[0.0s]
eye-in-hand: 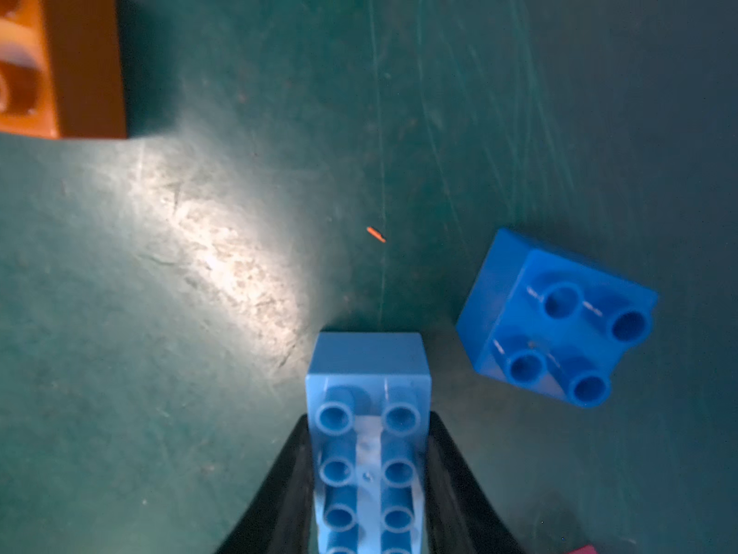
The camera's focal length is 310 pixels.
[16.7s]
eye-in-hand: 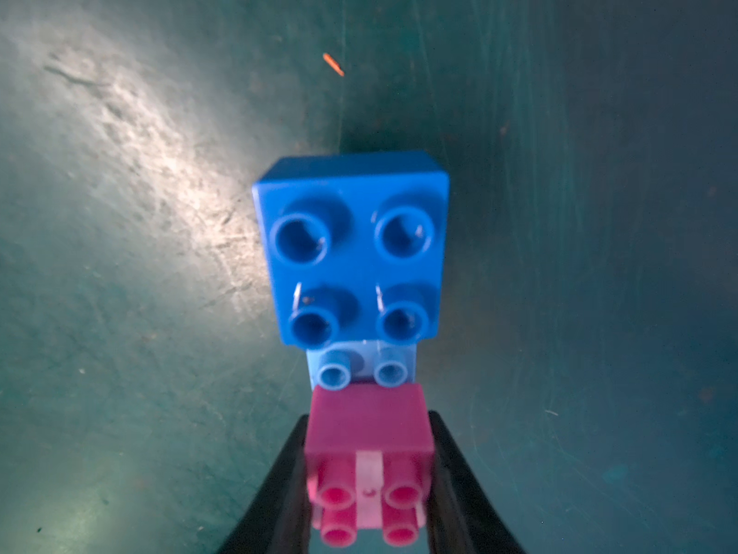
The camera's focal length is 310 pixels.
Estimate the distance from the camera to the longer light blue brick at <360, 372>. 0.089 meters.
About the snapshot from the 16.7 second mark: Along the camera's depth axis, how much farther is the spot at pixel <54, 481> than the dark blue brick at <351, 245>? 0.071 meters.
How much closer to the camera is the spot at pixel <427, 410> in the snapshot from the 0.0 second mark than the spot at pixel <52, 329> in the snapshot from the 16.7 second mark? 0.021 meters.
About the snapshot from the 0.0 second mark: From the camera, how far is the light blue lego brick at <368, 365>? 0.080 meters.
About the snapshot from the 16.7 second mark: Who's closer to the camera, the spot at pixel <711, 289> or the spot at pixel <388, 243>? The spot at pixel <388, 243>.
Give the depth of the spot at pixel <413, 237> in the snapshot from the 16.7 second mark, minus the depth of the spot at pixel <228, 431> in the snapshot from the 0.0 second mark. -0.043 meters.
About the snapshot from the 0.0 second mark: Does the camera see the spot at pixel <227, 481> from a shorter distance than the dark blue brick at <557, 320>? No.
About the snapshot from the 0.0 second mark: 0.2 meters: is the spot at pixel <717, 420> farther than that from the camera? No.
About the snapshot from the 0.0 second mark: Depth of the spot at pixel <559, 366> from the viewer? 0.075 meters.
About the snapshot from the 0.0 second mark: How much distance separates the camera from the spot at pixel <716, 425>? 0.108 meters.
